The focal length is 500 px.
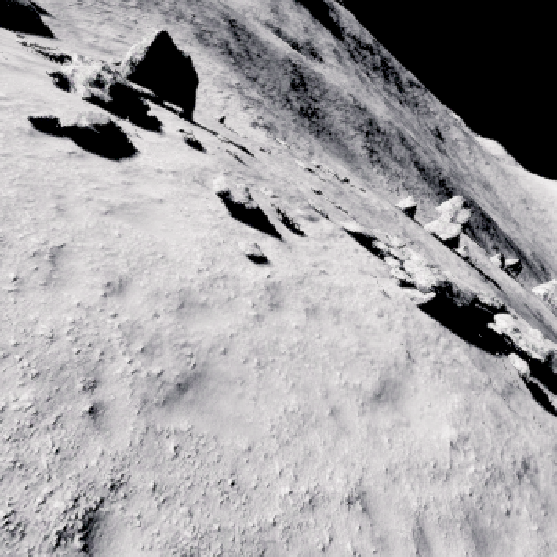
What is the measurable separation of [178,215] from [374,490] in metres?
6.19

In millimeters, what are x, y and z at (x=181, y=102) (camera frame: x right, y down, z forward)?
(-4019, -7172, 19661)

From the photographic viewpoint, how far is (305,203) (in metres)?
16.5

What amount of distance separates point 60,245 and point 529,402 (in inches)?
432

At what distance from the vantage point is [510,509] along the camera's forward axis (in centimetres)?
949

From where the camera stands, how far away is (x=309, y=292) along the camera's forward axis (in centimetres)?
1082

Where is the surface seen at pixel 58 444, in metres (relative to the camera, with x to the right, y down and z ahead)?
(-2.49, 1.87, 5.44)

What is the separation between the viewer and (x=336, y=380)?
368 inches

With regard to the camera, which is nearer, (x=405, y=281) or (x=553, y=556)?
(x=553, y=556)

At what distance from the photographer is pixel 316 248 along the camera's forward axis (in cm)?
1312

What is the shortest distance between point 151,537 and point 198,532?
1.96 feet

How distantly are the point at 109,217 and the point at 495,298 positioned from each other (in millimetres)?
11722

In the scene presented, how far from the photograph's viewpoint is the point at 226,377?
7.74 metres

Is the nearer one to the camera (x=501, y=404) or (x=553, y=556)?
(x=553, y=556)

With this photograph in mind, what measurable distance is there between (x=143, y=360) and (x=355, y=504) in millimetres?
3670

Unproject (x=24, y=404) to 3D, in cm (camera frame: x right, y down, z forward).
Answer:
(-296, 145, 552)

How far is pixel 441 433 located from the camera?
9.91m

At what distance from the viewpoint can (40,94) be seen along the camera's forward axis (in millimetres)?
11459

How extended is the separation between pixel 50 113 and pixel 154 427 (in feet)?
27.3

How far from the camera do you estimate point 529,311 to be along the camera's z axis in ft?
185

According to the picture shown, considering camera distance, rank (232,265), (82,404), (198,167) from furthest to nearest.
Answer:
(198,167) → (232,265) → (82,404)

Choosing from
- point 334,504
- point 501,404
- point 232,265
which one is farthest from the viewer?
point 501,404

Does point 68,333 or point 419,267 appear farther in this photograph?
point 419,267
